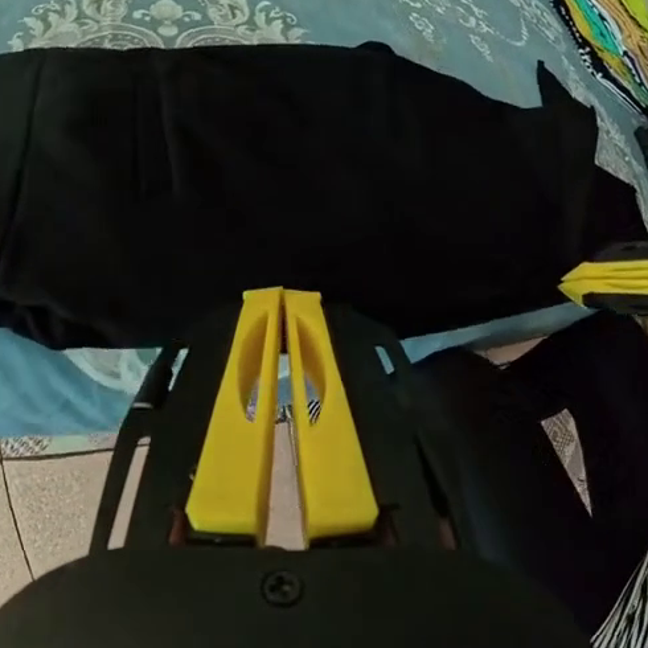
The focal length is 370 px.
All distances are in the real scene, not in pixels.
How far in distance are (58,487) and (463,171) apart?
3.787 ft

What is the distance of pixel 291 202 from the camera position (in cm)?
33.0

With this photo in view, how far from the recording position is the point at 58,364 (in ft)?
0.818

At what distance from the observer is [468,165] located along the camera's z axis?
0.454 m

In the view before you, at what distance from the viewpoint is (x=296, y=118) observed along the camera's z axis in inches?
13.90

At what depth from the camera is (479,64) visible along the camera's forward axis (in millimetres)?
557

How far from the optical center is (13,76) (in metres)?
0.222

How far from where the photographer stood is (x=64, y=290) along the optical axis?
221mm

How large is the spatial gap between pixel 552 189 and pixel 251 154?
1.664 feet

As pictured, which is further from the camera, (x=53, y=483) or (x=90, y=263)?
(x=53, y=483)

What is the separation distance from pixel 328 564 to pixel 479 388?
1.270 feet

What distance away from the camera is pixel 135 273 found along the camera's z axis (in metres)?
0.255

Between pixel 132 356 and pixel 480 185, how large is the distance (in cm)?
46.2

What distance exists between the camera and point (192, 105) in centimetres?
30.0

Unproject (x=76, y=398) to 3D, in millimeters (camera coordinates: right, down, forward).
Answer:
(-202, 64, 259)

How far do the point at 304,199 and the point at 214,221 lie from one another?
0.092 m

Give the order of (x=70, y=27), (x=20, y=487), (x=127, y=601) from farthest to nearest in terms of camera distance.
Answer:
(x=20, y=487)
(x=70, y=27)
(x=127, y=601)

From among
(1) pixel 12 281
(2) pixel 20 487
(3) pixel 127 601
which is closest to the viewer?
(3) pixel 127 601

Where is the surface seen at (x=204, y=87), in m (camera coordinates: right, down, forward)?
(-0.114, -0.234, 0.309)

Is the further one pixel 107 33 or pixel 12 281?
pixel 107 33

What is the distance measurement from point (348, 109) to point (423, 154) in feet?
0.352

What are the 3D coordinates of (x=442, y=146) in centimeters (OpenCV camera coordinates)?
(15.7, -22.6, 43.7)

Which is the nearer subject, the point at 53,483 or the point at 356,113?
the point at 356,113
